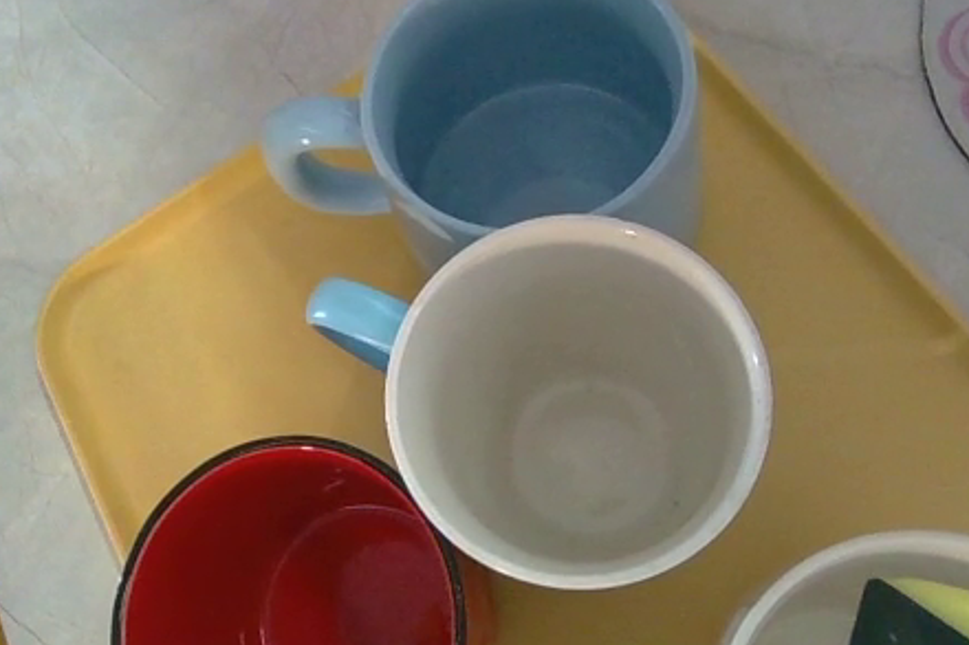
### Toward which side of the image, left or right, must the red cup near (305, 635) move to be horizontally centred?
right

### With respect to the picture, does the yellow tray near (177, 348) head down or up to reach the blue mug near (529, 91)?
up

### In the picture, would the blue mug be moved right or left to get to the yellow tray near (177, 348)?
left

### For a robot that picked up the red cup near (305, 635), which way would it carry it to reach the white cup near (580, 388), left or right in the frame?
right

### Relative to where the blue mug is in the frame, is the white cup near (580, 388) up or down?
down

### Looking at the gripper camera image, is the white cup near (580, 388) wider than 4.1 centimetres? Return a boolean.
True

### is the red cup near (305, 635) down or up from the white cup near (580, 388) in the photo? one word answer
down

